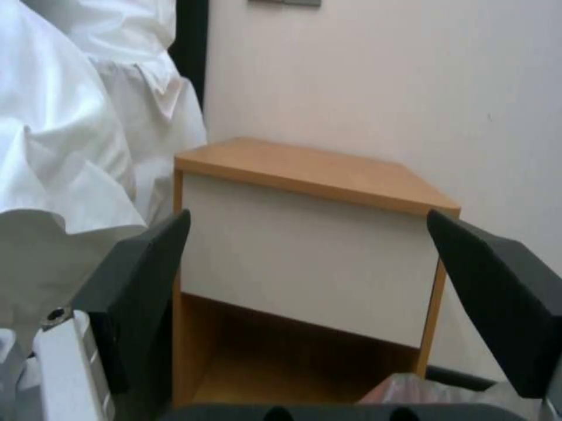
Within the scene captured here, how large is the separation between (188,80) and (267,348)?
521 mm

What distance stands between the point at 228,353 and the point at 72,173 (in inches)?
22.19

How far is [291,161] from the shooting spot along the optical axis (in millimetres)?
494

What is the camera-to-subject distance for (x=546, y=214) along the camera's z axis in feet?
2.076

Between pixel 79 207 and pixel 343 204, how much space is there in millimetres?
287

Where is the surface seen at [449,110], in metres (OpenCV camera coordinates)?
(0.380, -0.167, 0.633)

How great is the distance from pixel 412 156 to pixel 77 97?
2.135 ft

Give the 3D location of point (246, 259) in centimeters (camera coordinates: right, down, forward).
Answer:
(-5.0, 5.4, 41.8)

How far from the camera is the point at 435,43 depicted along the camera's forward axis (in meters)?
0.615

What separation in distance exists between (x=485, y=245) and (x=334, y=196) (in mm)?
280

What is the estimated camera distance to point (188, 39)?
65.3cm

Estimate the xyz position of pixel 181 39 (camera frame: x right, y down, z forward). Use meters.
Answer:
(-0.223, -0.290, 0.643)

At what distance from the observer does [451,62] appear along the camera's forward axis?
2.020 feet

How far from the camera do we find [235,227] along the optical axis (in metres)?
0.409

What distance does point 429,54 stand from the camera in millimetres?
621

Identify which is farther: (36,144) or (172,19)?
(172,19)

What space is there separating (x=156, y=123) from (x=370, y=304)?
0.419m

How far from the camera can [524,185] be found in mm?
631

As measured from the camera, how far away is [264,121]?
0.712 metres

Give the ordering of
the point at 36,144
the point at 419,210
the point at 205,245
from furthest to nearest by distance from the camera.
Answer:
the point at 205,245, the point at 419,210, the point at 36,144

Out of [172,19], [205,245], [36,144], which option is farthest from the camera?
[172,19]

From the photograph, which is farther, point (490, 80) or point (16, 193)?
point (490, 80)

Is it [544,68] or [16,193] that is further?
[544,68]
